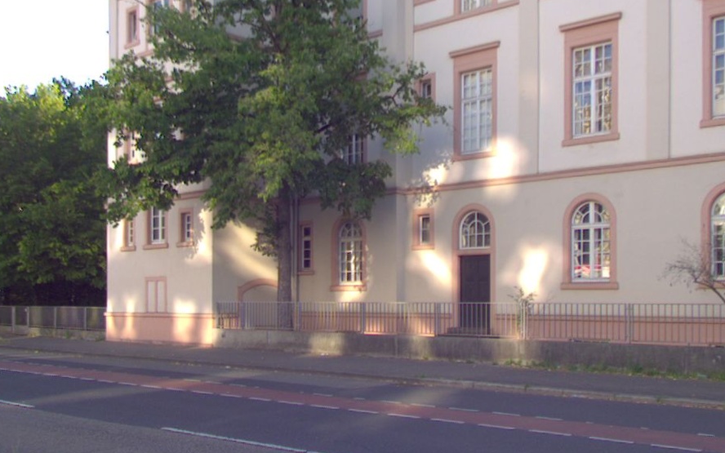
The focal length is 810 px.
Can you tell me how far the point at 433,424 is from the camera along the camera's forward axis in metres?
10.2

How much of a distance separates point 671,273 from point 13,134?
86.5 feet

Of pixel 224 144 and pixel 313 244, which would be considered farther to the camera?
pixel 313 244

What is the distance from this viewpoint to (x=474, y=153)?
79.8 ft

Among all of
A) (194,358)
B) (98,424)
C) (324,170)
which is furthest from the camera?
(324,170)

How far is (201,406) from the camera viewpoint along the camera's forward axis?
11.7m

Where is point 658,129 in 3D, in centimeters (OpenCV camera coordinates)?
(731, -230, 2084)

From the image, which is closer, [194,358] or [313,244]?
[194,358]

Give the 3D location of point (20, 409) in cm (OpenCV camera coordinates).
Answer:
(-480, 249, 1105)

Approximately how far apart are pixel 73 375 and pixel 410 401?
27.8 feet

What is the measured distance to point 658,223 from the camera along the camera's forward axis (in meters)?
20.6

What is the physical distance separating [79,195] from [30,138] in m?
4.02

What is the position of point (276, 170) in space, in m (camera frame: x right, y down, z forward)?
(-2.13, -1.31, 19.97)

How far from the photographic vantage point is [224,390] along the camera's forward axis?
14500 mm

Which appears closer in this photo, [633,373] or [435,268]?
[633,373]

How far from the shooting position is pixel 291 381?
16.4 m

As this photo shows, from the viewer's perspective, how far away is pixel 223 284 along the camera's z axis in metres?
25.3

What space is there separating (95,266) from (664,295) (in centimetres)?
2264

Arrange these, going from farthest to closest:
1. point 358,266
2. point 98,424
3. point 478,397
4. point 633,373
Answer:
point 358,266 > point 633,373 > point 478,397 > point 98,424

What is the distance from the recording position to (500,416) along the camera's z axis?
11.2 meters

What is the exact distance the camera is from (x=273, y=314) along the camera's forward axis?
2688 cm

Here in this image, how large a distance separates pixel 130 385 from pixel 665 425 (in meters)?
9.51

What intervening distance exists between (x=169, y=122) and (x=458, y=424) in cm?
1471
